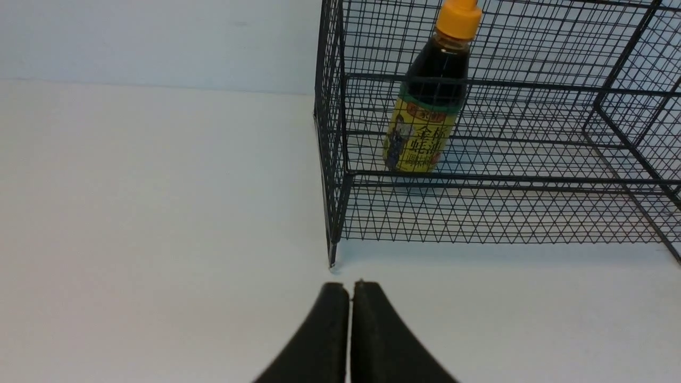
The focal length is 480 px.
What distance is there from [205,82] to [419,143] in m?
0.29

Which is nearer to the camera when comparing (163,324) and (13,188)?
(163,324)

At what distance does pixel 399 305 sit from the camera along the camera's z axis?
395 millimetres

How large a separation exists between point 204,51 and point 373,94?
0.21 meters

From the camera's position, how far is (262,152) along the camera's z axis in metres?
0.51

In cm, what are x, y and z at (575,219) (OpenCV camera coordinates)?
(24.3, 2.3, 50.4)

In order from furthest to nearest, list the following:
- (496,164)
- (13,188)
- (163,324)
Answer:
(496,164) > (13,188) > (163,324)

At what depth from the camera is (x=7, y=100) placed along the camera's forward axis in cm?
50.9

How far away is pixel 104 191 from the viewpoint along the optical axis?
437 millimetres

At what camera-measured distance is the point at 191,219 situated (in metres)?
0.43

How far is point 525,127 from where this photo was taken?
0.61 m

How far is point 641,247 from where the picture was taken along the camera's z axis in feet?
1.62

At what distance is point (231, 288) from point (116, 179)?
165 mm

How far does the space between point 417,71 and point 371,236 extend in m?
0.15

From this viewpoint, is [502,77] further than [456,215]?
Yes

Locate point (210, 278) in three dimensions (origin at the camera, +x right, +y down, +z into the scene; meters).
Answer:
(-0.106, 0.065, 0.388)

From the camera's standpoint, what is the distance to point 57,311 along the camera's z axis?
349 millimetres

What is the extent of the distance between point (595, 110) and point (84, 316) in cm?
65.0

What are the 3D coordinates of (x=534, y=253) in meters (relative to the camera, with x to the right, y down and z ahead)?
(0.183, 0.053, 0.460)

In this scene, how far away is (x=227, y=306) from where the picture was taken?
0.37m

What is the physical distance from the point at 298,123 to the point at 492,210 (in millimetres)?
235

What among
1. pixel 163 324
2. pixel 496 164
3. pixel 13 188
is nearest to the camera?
pixel 163 324

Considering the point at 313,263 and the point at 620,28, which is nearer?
the point at 313,263
